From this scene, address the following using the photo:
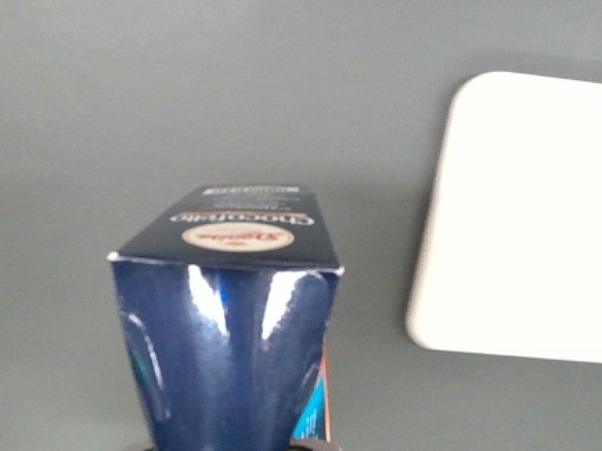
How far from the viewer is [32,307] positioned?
0.406 metres

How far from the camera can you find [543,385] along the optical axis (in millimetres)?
465

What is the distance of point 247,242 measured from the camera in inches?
4.04

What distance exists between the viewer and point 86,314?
1.345 feet

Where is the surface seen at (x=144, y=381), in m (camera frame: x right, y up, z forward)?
(-0.029, -0.028, 0.096)

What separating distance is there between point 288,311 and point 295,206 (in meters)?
0.052

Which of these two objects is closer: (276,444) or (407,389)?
(276,444)

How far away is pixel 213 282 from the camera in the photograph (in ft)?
0.289

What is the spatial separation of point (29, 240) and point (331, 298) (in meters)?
0.359

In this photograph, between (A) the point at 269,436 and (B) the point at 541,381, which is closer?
(A) the point at 269,436

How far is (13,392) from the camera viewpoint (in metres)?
0.428

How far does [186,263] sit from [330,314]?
0.094ft

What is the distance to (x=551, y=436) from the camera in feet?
1.575

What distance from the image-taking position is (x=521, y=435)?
1.569ft

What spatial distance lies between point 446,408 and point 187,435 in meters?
0.418

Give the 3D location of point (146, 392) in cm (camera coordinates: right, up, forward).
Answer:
(-2.9, -3.1, 9.7)

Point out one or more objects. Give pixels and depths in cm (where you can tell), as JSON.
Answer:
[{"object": "tray", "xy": [575, 230]}, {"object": "dark blue box", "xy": [226, 353], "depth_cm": 9.1}]

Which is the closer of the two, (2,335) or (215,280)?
(215,280)
